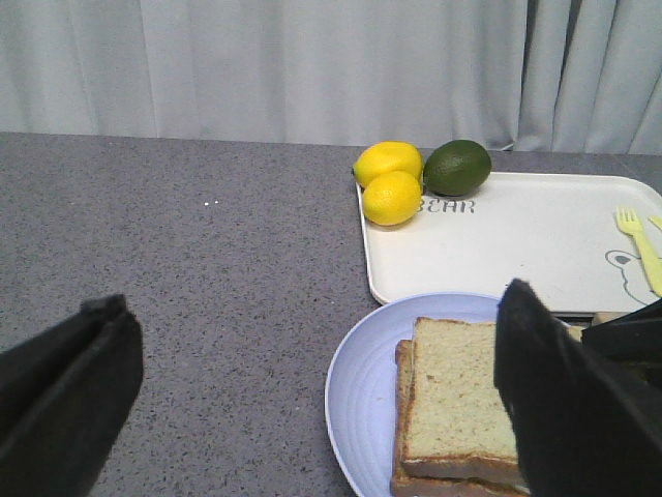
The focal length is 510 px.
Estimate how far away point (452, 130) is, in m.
0.76
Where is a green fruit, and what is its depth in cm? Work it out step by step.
Pixel: (457, 167)
Edge pixels: (423, 168), (491, 168)
Span in the image = 491 - 423 = 68 px
Actual span ≈ 8.0 cm
Depth = focal length × actual span / span in the image = 510 × 8.0 / 68 = 60.0 cm
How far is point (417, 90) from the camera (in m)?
0.72
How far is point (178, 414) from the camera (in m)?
0.36
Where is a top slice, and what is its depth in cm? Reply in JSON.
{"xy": [460, 393], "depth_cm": 34.9}
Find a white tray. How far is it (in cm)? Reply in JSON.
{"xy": [517, 238], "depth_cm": 56.6}
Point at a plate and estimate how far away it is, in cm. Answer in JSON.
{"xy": [362, 384], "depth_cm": 37.6}
